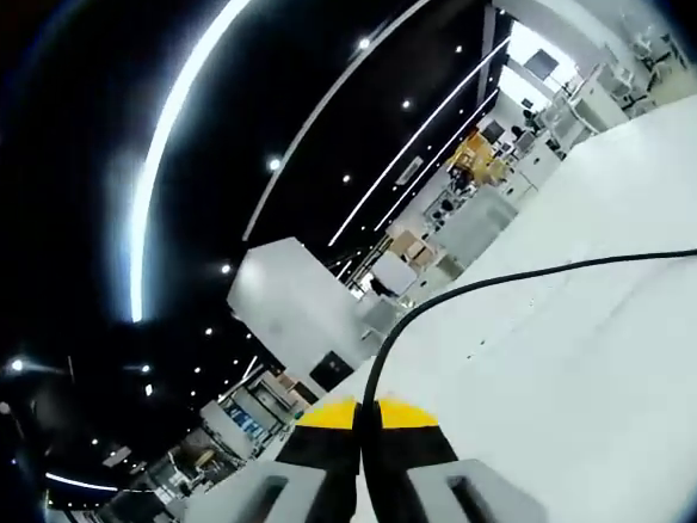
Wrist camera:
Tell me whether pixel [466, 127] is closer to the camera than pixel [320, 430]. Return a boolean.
false
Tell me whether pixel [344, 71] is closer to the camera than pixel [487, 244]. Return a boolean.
false
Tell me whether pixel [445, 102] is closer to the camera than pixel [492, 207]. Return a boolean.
false
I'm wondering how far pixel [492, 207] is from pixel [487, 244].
0.21 meters
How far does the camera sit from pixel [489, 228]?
1.25 meters
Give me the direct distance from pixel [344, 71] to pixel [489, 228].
2.27 meters
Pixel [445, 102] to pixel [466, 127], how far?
0.78 meters
